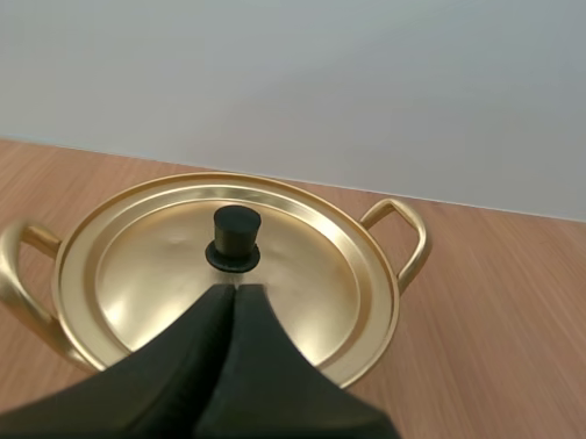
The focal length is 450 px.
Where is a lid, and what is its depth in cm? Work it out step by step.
Pixel: (135, 264)
Opposite edges: (57, 264), (396, 287)
Apparent size = √((396 - 57)² + (287 - 264)²) = 340 px
Actual size ≈ 16.0 cm
Distance = focal length · actual size / apparent size = 450 · 16.0 / 340 = 21.2 cm
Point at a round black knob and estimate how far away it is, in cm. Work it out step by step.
Pixel: (234, 250)
Opposite edges: (231, 271), (235, 206)
Apparent size = √((235 - 231)² + (271 - 206)²) = 65 px
Actual size ≈ 3.2 cm
Distance = focal length · actual size / apparent size = 450 · 3.2 / 65 = 22.2 cm
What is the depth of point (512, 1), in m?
0.356
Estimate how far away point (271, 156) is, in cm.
43.0
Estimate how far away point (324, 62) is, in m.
0.380
